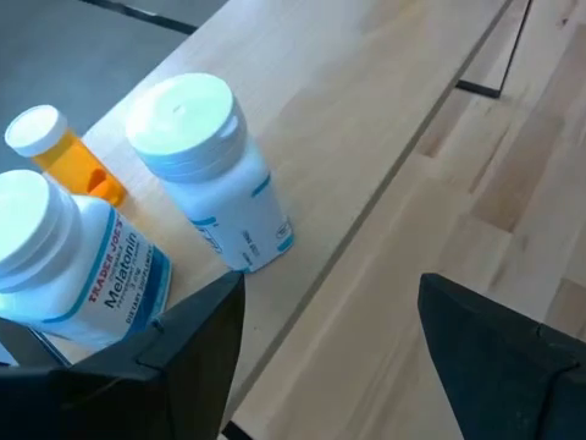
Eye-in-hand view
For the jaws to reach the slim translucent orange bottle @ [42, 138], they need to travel 13.0 cm left, 3.1 cm up and 8.4 cm forward.
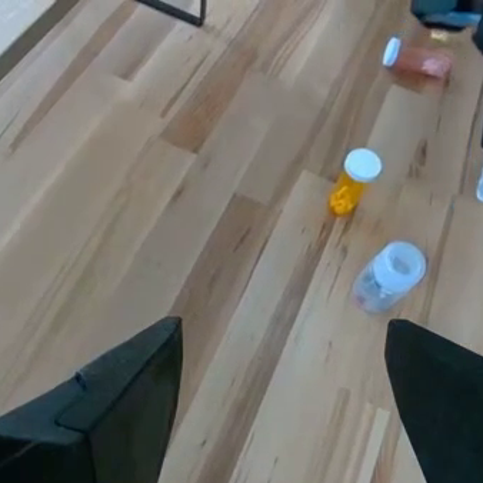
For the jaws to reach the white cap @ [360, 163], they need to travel 7.0 cm right, 0.6 cm up and 25.2 cm forward.
